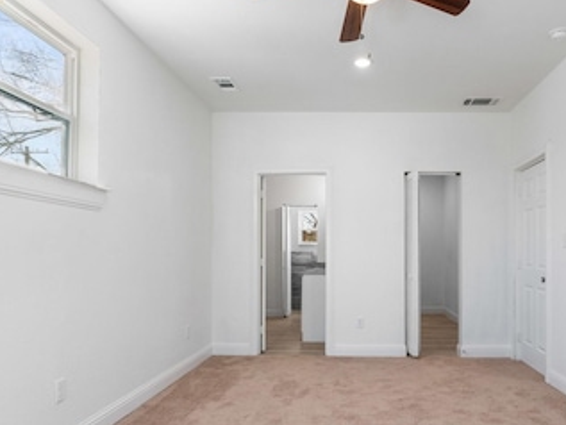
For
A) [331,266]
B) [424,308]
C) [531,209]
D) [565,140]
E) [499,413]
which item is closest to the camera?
[499,413]

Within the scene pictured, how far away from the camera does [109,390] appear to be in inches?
119

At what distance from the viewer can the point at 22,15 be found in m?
2.63

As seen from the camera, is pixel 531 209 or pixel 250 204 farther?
pixel 250 204

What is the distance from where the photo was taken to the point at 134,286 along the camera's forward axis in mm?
3399

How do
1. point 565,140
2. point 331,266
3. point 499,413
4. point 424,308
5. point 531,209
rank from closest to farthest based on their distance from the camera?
point 499,413, point 565,140, point 531,209, point 331,266, point 424,308

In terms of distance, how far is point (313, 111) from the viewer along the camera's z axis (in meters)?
4.99

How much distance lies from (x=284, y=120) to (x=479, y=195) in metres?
2.25

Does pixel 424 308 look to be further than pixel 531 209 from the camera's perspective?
Yes

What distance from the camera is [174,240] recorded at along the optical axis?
13.5 ft

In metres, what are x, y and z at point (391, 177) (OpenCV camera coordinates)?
(1.21, -0.36, 4.81)

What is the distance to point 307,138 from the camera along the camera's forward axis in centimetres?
499

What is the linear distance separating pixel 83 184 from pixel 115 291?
2.48ft

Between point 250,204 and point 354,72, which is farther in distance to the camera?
point 250,204

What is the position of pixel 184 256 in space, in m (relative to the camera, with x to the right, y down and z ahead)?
(-0.84, 0.42, 4.34)

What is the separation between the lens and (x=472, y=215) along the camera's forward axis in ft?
15.1

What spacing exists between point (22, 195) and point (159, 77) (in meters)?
1.85

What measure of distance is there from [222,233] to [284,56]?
83.9 inches

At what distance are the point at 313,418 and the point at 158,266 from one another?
5.67ft

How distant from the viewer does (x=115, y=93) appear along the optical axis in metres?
3.26

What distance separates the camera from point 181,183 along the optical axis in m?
4.29

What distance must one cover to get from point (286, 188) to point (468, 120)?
3.98m

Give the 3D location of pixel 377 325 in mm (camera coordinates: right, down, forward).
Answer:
(1040, 1228, 4676)
